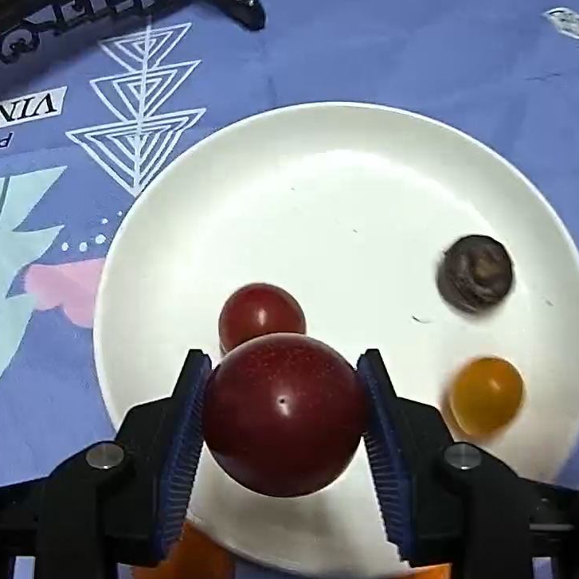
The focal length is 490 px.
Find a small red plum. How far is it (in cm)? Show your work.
Pixel: (260, 313)
Opposite edges: (218, 325), (297, 303)
Apparent size = sqrt((297 - 218)**2 + (325 - 303)**2) = 82 px
True size ~ 3.7 cm
Depth = focal length * true size / apparent size = 490 * 3.7 / 82 = 22.1 cm
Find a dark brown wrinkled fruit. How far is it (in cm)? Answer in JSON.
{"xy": [475, 270], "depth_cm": 24.0}
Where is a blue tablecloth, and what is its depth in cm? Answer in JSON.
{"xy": [408, 38], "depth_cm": 38.1}
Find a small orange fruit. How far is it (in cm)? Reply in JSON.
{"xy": [487, 394], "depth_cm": 19.6}
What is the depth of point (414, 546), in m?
0.06
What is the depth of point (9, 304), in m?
0.27
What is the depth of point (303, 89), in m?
0.35
